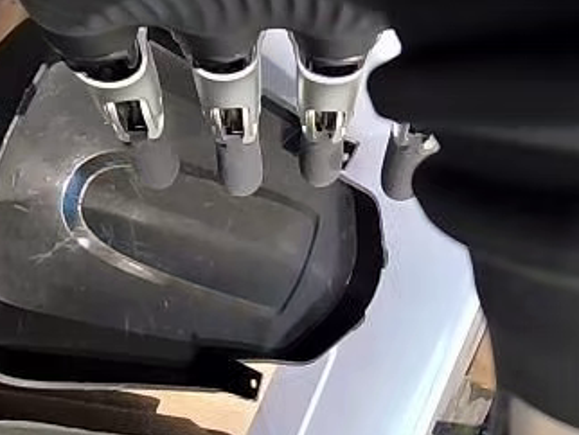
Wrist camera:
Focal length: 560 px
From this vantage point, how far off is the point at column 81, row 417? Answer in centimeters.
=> The camera is separated from the point at column 81, row 417 by 22.6 cm.
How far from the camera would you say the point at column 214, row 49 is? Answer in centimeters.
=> The point at column 214, row 49 is at a depth of 12.1 cm.
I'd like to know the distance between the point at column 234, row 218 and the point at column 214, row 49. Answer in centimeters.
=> The straight-line distance between the point at column 234, row 218 and the point at column 214, row 49 is 19.5 cm.
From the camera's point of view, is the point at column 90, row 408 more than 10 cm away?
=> Yep.
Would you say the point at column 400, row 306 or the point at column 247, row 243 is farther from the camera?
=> Out of the point at column 400, row 306 and the point at column 247, row 243, the one further from the camera is the point at column 400, row 306.
